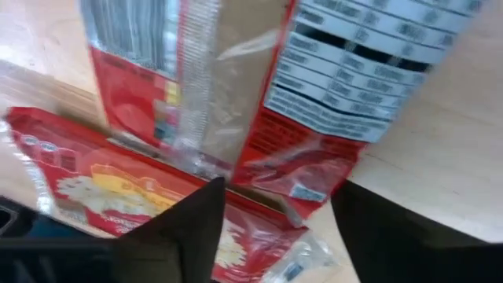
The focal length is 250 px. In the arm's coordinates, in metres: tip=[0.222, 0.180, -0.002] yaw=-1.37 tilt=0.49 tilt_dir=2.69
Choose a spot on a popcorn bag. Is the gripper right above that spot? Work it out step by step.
Popcorn bag: at (111, 188)
Where the gripper would land: (276, 186)
Offset right in the image ~ -0.086 m
Offset up in the image ~ -0.019 m
Image right, in the arm's axes = (cos(yaw), sin(yaw)) = (cos(-1.37), sin(-1.37)) = (0.199, -0.980)
Image up, in the arm's axes = (-sin(yaw), cos(yaw)) = (0.980, 0.199)
Move = offset right * image right + offset up * image up = -0.086 * (0.199, -0.980) + (-0.019) * (0.980, 0.199) = (-0.036, 0.080) m
New position = tip + move = (0.222, 0.180) + (-0.036, 0.080) = (0.186, 0.260) m
Distance to move = sqrt((-0.036)**2 + 0.080**2) = 0.088 m
Lined up (within 0.02 m)? 0.088 >= 0.02, so no
